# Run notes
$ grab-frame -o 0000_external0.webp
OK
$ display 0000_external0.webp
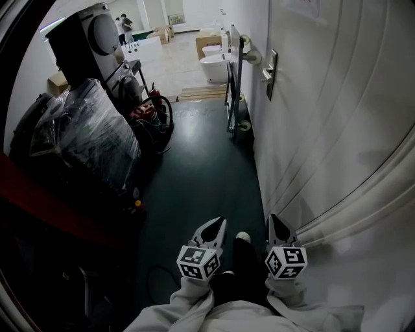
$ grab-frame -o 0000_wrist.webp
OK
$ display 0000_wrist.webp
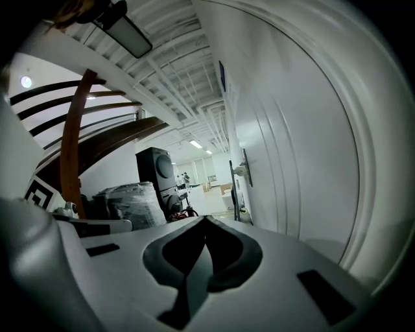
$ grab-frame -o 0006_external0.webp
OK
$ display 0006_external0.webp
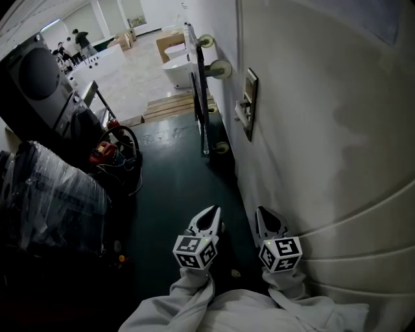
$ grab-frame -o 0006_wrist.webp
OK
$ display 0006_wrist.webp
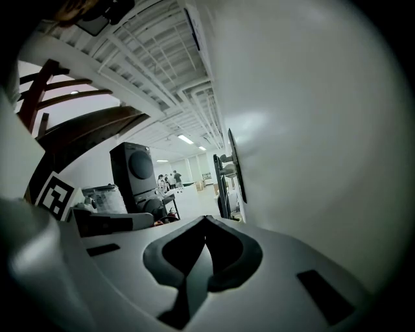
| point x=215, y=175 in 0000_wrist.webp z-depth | 6.60 meters |
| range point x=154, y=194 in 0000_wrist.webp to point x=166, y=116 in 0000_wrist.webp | 1.57 meters |
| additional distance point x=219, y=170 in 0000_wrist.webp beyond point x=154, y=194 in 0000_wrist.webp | 5.28 meters |
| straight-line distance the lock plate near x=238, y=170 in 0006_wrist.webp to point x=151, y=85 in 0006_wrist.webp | 1.60 meters |
